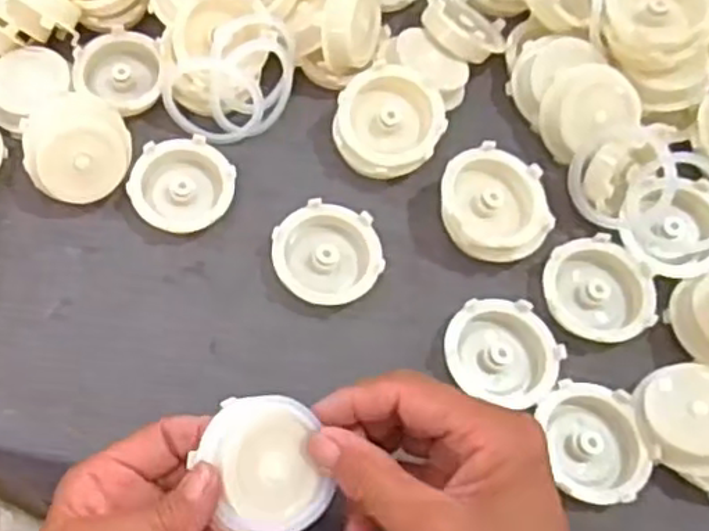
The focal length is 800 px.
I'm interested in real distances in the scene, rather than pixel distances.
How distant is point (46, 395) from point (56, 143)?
0.444 feet

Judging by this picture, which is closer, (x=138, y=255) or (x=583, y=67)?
(x=138, y=255)

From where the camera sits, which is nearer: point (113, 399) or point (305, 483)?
point (305, 483)

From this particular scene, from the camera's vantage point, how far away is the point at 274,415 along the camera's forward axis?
33.7 centimetres

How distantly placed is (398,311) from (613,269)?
0.407ft

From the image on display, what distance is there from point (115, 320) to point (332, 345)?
0.391ft

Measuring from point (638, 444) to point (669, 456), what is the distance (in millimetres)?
15

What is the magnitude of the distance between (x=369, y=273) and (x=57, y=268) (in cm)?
17.3

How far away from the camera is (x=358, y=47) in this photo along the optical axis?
47.9 cm

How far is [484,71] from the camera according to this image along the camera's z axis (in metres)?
0.522

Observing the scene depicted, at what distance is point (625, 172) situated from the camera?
482 millimetres

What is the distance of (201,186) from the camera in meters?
0.459

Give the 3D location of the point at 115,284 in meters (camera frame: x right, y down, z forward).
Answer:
(-0.133, 0.011, 0.431)

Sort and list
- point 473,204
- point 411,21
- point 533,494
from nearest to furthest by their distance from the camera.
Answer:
point 533,494
point 473,204
point 411,21

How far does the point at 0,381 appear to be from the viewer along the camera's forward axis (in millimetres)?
398

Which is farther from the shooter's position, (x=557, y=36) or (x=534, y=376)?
(x=557, y=36)

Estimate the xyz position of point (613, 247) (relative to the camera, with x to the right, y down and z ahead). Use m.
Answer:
(0.141, -0.011, 0.478)

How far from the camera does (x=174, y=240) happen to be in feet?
1.442

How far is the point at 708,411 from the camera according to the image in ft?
1.420

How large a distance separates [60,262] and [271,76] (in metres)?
0.168

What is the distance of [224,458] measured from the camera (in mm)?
324

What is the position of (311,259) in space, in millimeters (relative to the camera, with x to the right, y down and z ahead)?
(-25, -3, 444)

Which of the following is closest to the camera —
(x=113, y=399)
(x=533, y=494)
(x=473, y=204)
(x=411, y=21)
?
(x=533, y=494)
